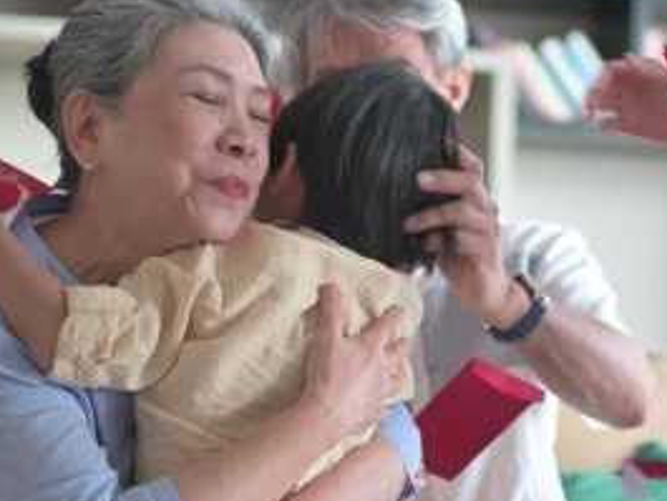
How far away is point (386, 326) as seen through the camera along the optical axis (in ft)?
5.35

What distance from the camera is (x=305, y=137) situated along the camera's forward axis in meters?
1.81

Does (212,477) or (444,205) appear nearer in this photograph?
(212,477)

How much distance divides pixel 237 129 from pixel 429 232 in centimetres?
23

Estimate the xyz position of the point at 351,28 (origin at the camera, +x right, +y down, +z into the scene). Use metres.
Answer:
(0.02, -0.26, 2.21)

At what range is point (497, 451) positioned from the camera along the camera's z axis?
2.02m

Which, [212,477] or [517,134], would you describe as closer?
[212,477]

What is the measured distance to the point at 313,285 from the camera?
1623mm

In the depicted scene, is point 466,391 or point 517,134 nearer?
point 466,391

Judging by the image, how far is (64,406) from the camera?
1.53 m

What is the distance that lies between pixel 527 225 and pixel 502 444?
30 centimetres

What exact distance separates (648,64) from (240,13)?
41 cm

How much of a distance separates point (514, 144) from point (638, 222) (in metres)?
0.39

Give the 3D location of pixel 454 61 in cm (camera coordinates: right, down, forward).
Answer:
(15, -23, 225)

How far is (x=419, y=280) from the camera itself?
2125 mm

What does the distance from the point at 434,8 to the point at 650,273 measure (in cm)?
253

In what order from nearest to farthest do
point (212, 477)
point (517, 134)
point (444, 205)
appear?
point (212, 477)
point (444, 205)
point (517, 134)

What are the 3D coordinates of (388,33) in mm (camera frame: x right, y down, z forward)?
(66, -257, 2200)

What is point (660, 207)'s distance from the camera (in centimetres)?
463

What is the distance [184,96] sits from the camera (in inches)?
67.2

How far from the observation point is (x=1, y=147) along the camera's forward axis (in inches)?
162

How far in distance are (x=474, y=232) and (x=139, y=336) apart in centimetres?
43

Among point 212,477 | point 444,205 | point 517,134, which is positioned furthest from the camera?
point 517,134
